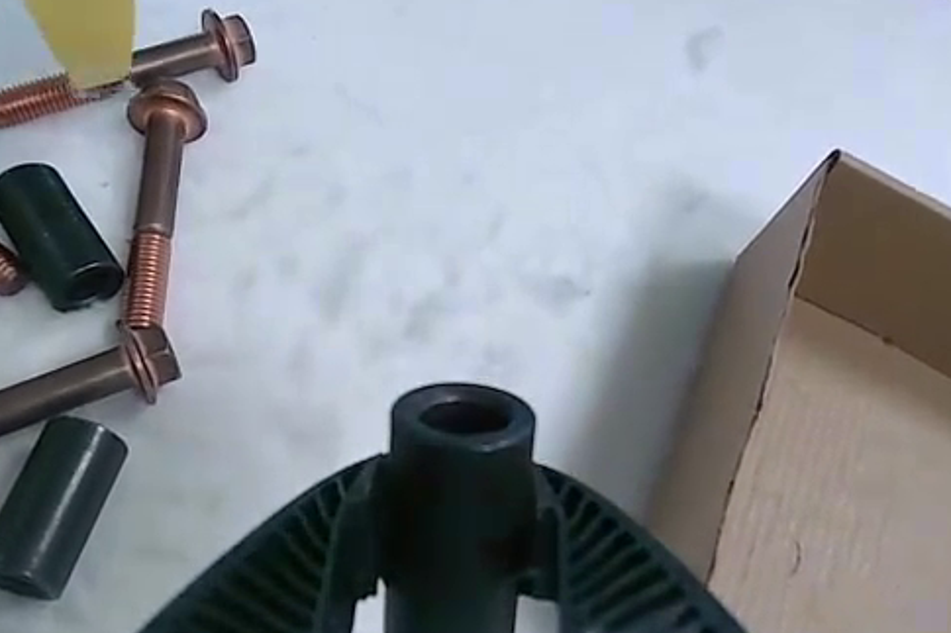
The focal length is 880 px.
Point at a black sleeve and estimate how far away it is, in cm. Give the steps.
Position in the image: (459, 537)
Opposite edges: (375, 533), (538, 524)
Apparent size = √((538 − 375)² + (533 − 524)²) = 163 px
Physical size ≈ 2.2 cm
Distance from the camera = focal length × physical size ÷ apparent size = 880 × 2.2 ÷ 163 = 11.9 cm
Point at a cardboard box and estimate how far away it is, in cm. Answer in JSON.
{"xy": [906, 469], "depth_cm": 25.2}
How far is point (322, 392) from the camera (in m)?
0.22
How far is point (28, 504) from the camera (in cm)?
17.7
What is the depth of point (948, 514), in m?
0.25
